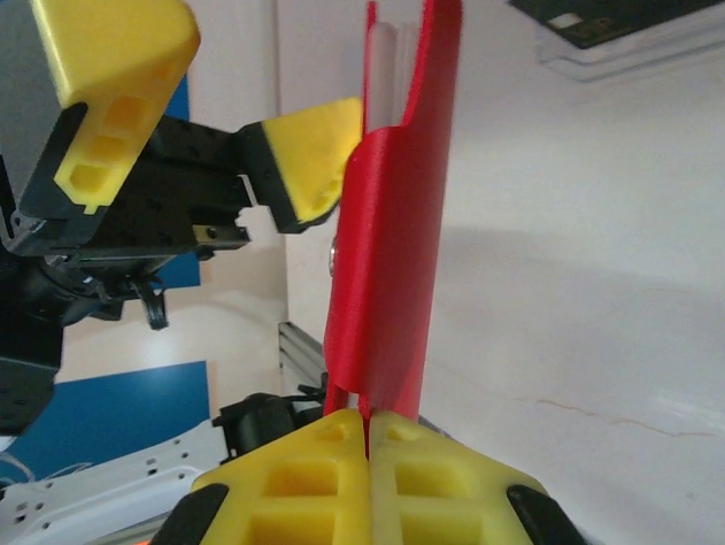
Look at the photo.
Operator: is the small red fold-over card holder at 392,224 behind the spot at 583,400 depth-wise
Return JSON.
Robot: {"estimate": false}
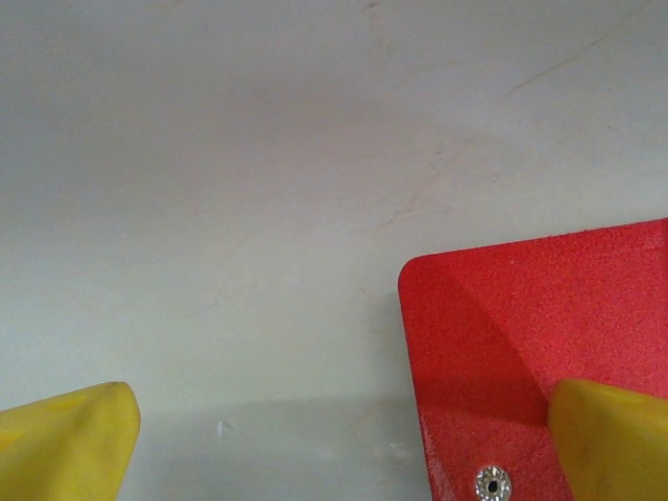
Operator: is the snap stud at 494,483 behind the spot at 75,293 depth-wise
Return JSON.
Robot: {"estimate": false}
